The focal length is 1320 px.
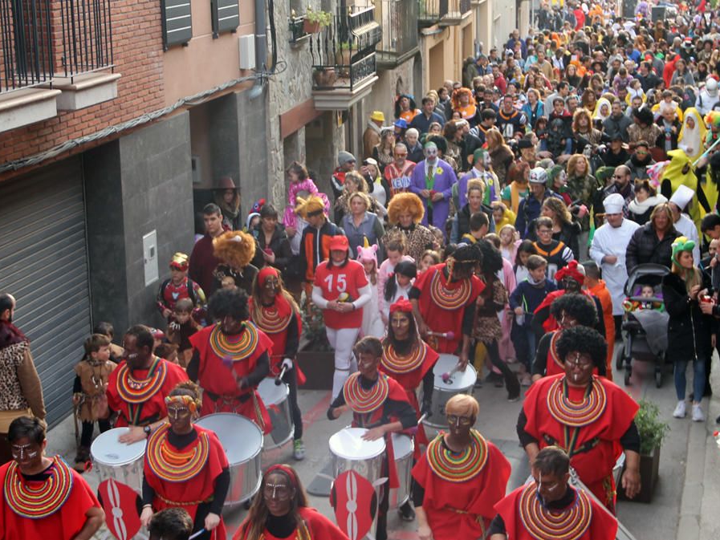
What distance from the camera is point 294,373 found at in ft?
34.9

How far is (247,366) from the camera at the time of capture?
9.53 meters

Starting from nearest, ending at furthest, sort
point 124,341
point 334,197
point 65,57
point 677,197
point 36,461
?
point 36,461
point 124,341
point 65,57
point 677,197
point 334,197

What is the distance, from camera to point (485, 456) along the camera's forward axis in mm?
7643

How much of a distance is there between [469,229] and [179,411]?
6.54 m

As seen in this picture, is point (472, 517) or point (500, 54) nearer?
point (472, 517)

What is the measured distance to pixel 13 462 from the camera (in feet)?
23.3

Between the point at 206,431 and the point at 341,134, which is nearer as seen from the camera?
the point at 206,431

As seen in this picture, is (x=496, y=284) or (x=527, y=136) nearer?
(x=496, y=284)

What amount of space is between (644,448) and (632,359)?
361 centimetres

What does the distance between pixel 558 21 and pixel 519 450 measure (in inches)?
1767

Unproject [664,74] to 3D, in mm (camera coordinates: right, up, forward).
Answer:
(6805, 4381, 29476)

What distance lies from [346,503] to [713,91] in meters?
15.7

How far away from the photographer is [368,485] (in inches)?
331

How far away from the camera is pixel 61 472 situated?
7.10 meters

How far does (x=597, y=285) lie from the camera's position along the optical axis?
37.5 ft

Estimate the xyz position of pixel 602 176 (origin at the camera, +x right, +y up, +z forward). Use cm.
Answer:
(300, 116, 1631)

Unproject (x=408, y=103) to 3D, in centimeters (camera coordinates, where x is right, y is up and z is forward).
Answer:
(78, 265, 2099)

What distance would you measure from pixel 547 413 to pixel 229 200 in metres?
7.58

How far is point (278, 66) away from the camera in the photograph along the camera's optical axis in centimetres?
1812

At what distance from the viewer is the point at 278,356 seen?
10.7 metres

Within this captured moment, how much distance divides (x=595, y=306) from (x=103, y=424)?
398 cm

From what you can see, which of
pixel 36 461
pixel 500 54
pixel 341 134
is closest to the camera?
pixel 36 461
